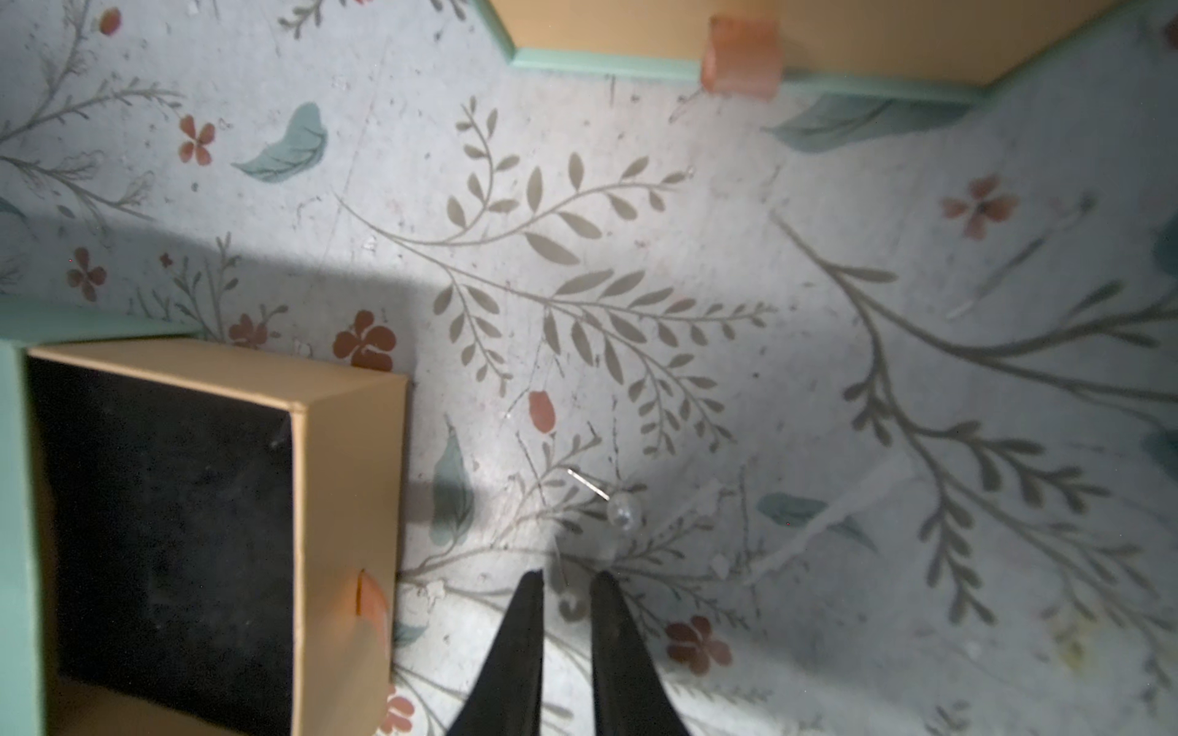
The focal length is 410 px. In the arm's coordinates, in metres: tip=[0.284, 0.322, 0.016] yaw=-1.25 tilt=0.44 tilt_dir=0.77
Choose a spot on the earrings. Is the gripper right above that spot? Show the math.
Earrings: at (568, 598)
Where the gripper would land: (579, 581)
Offset right in the picture: about -0.003 m
Offset up in the picture: about -0.004 m
Picture right, in the arm's axes = (cos(yaw), sin(yaw)) = (cos(-1.25), sin(-1.25)) = (0.315, -0.949)
Picture up, in the arm's axes = (-sin(yaw), cos(yaw)) = (0.949, 0.315)
Move = offset right * picture right + offset up * picture up = -0.003 * (0.315, -0.949) + (-0.004) * (0.949, 0.315) = (-0.005, 0.002) m
New position = tip + move = (0.284, 0.322) + (-0.005, 0.002) = (0.279, 0.324) m
Distance to move = sqrt((-0.005)^2 + 0.002^2) = 0.005 m
Lined up (within 0.02 m)? 0.005 < 0.02, so yes
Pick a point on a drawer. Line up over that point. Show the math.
Drawer: at (165, 511)
Where the gripper would land: (579, 581)
Offset right in the picture: about -0.096 m
Offset up in the picture: about 0.017 m
Picture right, in the arm's axes = (cos(yaw), sin(yaw)) = (cos(-1.25), sin(-1.25)) = (0.315, -0.949)
Picture up, in the arm's axes = (-sin(yaw), cos(yaw)) = (0.949, 0.315)
Move = offset right * picture right + offset up * picture up = -0.096 * (0.315, -0.949) + 0.017 * (0.949, 0.315) = (-0.014, 0.096) m
New position = tip + move = (0.284, 0.322) + (-0.014, 0.096) = (0.270, 0.418) m
Distance to move = sqrt((-0.014)^2 + 0.096^2) = 0.097 m
Lined up to begin with (within 0.02 m)? 0.097 >= 0.02, so no
